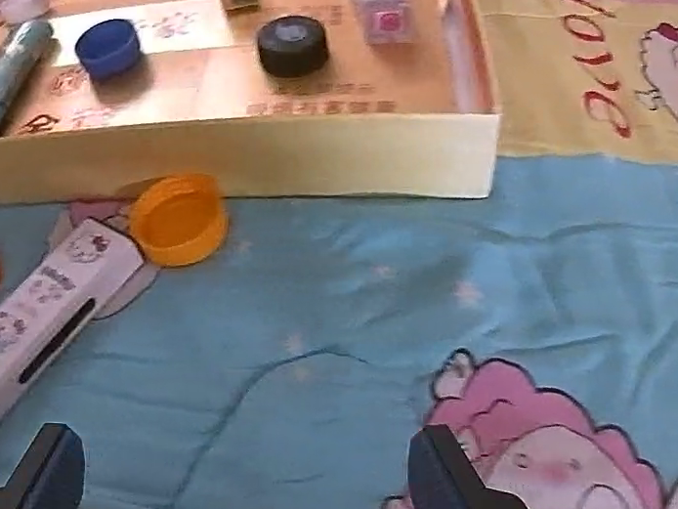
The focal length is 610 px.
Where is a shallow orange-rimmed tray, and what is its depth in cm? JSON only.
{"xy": [286, 138], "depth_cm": 17.6}
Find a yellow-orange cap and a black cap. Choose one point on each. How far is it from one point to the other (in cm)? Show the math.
Yellow-orange cap: at (177, 218), depth ≈ 18.9 cm
Black cap: at (291, 46), depth ≈ 22.8 cm
Difference in the image plane ≈ 8.3 cm
Depth difference = 22.8 - 18.9 = 3.9 cm
Total distance = √(difference in the image plane² + depth difference²) = √(8.3² + 3.9²) = 9.2 cm
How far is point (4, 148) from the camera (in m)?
0.198
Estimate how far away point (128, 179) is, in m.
0.202
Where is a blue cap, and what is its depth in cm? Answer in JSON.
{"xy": [106, 50], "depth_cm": 25.5}
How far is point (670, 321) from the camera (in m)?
0.142
